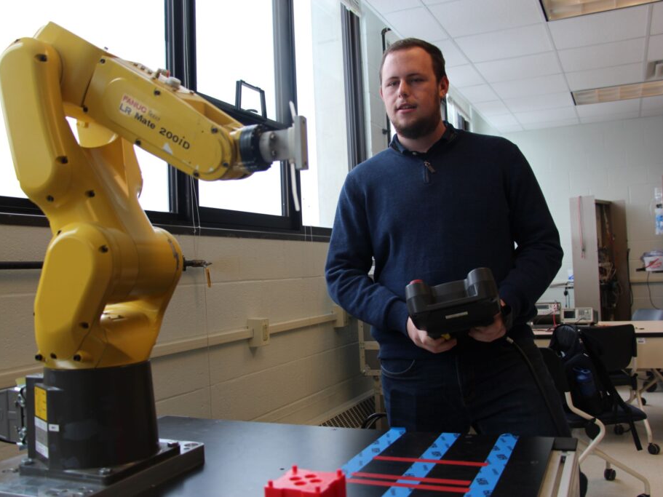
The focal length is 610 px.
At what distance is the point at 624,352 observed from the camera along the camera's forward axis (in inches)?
142

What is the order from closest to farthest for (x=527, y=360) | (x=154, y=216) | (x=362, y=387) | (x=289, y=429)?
(x=289, y=429), (x=527, y=360), (x=154, y=216), (x=362, y=387)

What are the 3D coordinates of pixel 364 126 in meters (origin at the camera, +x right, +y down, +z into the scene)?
(0.22, -0.80, 3.99)

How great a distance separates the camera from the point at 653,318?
542 centimetres

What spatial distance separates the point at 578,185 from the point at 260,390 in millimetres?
5956

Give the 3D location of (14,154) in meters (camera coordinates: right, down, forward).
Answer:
(-0.46, -0.14, 0.89)

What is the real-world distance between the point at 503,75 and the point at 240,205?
351 cm

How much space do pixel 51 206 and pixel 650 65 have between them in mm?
5563

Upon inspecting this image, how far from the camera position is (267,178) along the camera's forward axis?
2987 mm

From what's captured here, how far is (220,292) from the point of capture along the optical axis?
235 cm

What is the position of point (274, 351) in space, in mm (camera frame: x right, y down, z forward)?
(-252, 451, 2683)

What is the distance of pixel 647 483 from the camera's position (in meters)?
2.92

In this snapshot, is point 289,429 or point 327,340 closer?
point 289,429

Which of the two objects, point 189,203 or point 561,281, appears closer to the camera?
point 189,203

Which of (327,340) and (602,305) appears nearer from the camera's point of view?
(327,340)

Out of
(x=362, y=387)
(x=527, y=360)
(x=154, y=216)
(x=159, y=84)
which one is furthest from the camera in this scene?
(x=362, y=387)

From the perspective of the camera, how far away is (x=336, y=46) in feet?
12.3

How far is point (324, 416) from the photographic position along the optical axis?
10.1 feet

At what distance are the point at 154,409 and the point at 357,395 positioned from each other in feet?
8.76

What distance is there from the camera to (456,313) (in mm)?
1086

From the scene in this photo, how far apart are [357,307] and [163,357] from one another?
0.88 m

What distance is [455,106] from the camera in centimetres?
607

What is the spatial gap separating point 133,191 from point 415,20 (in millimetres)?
3551
